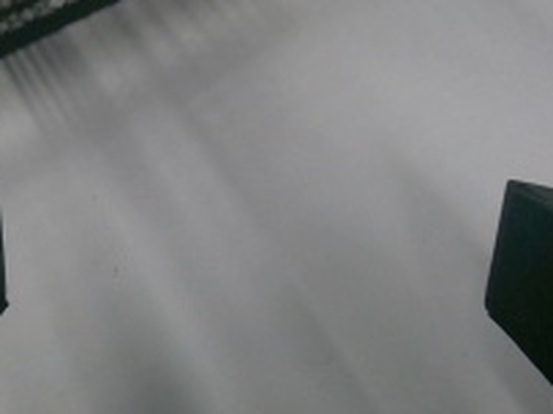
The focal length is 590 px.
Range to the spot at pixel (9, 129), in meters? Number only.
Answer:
0.155
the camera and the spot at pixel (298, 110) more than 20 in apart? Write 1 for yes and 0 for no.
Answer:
0
